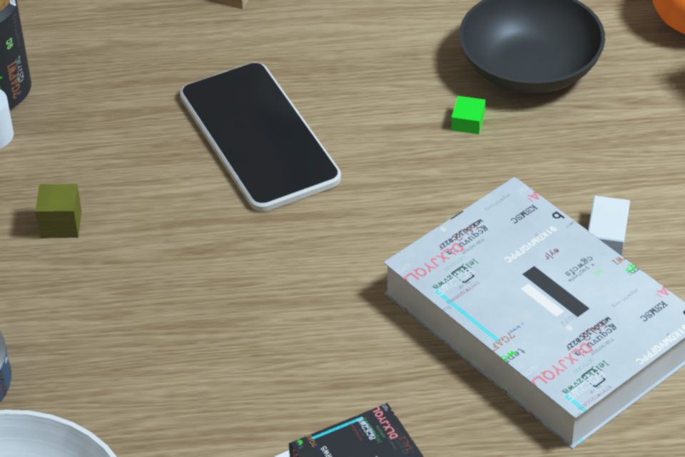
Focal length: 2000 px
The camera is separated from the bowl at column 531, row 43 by 5.2 feet.
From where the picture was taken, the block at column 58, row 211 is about 4.7 feet away.
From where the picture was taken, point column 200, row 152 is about 5.0 feet away.
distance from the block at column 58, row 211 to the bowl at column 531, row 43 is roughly 1.3 feet
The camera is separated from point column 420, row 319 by 4.6 feet.
